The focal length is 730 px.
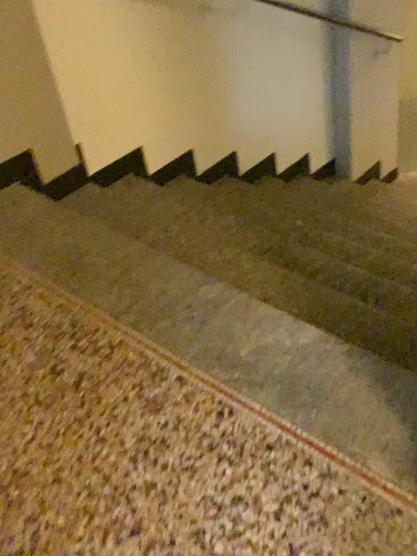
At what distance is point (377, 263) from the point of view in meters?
2.82

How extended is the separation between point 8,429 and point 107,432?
0.85 ft

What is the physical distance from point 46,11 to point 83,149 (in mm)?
604

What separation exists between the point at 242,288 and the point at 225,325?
13.6 inches

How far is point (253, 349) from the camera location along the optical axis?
1912 millimetres

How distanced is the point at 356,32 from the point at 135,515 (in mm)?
3316

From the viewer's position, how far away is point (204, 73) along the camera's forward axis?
11.7ft

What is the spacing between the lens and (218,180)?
378cm

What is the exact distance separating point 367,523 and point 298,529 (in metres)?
0.14

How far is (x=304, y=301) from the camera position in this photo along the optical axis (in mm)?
2268

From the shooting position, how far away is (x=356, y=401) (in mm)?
1725

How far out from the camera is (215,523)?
5.03 feet

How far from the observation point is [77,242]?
241cm

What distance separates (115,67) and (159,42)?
0.91ft

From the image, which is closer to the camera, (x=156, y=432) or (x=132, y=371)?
(x=156, y=432)

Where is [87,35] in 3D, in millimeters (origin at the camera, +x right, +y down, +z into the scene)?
(-484, -970, 2949)

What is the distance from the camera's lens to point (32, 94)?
8.89 feet

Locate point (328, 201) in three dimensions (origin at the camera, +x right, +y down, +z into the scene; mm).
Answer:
(641, -406, 3844)

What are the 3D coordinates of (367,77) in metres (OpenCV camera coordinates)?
(0.95, -1.21, 4.34)
